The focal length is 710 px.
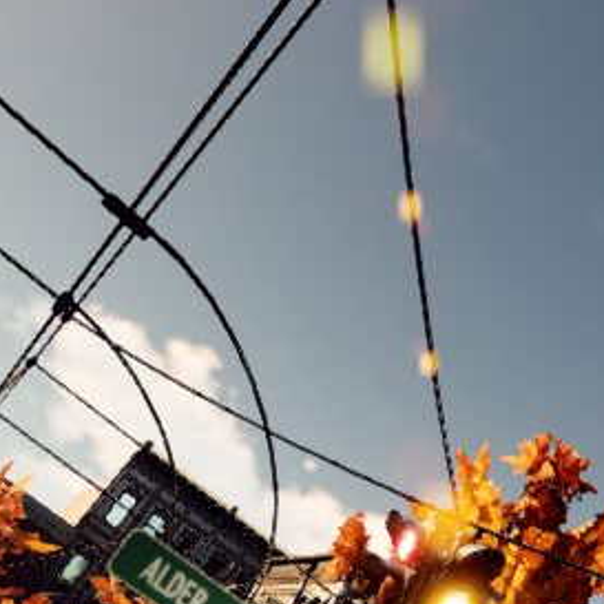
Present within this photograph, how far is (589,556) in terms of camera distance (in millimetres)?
12243

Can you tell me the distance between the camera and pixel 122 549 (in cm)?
715

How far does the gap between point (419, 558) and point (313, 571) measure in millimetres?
25266

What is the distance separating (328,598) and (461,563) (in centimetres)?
2314

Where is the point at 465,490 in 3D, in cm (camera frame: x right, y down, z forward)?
(356, 399, 1457)

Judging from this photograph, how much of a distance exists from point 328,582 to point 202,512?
9.63 meters

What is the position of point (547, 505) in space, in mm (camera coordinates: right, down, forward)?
(4561, 3739, 12371)

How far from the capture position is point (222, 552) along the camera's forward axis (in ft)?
112

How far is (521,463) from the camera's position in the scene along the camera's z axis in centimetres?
1306

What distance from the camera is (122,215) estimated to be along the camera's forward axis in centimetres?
339

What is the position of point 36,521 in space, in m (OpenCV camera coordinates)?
(-9.93, 8.59, 29.96)

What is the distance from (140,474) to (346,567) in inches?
870

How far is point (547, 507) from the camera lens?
12.4 meters

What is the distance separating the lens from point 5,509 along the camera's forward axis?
74.4ft

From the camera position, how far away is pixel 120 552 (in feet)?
23.4

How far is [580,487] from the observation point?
1234 cm
